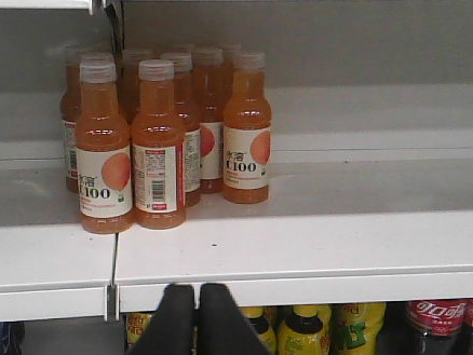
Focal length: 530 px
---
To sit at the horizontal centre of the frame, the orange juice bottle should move right.
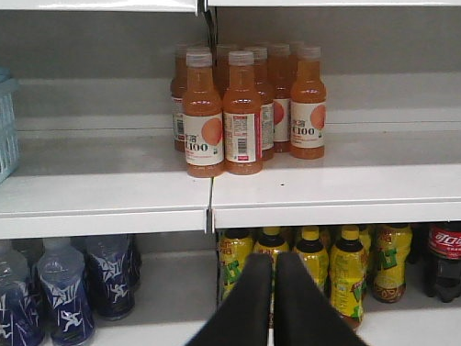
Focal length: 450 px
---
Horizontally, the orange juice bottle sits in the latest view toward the right.
